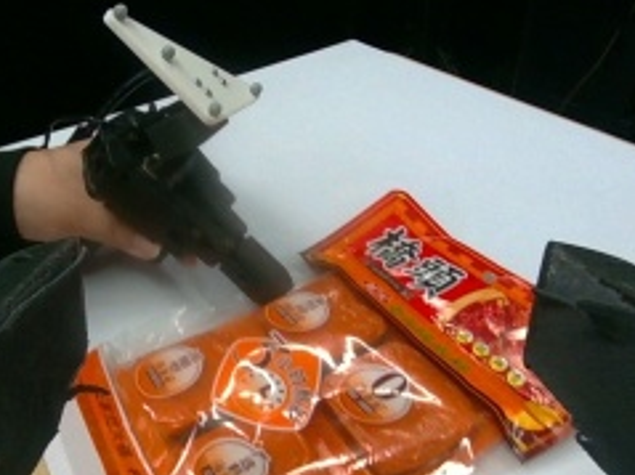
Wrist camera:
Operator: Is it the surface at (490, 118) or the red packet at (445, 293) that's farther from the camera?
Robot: The surface at (490, 118).
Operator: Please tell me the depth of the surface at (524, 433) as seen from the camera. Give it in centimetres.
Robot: 27.8 centimetres.
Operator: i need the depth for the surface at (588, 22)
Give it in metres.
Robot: 1.492 metres.
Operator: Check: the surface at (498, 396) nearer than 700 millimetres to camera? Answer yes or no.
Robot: Yes.
